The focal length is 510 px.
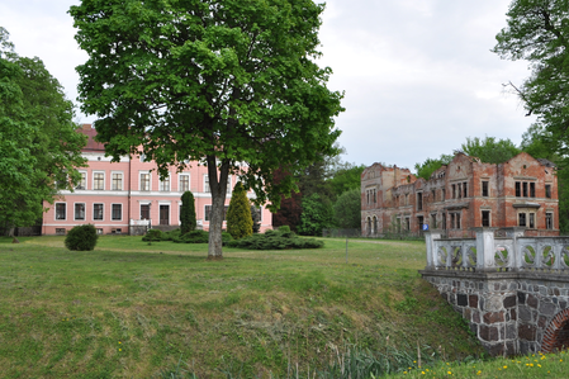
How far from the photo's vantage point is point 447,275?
40.1ft

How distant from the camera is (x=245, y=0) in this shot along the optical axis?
14974mm

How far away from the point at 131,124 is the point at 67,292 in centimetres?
698

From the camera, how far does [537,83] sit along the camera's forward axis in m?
18.8

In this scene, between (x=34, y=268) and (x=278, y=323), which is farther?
(x=34, y=268)

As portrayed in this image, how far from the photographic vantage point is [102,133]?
56.3 feet

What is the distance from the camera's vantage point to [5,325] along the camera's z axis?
10.3 metres

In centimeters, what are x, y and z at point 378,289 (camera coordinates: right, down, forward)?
(234, 249, 1266)

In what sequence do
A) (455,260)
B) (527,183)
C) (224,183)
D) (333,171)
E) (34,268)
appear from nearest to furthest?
(455,260)
(34,268)
(224,183)
(527,183)
(333,171)

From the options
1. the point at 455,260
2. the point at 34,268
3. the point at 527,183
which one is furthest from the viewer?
the point at 527,183

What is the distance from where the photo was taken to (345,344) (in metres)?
10.4

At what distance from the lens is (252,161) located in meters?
16.7

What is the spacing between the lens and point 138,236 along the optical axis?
40.1 metres

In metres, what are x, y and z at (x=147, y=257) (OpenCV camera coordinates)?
(-4.71, 2.37, 18.19)

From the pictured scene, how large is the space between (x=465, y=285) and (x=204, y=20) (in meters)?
10.9

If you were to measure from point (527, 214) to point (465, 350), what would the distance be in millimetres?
36540

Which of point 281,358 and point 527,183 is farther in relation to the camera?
point 527,183

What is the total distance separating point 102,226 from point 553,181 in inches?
1600

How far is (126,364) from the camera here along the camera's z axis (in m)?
9.40

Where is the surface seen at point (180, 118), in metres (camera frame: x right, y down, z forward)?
(-3.26, -2.24, 16.50)

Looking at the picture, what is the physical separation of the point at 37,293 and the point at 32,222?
22817 mm

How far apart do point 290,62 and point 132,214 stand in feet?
119
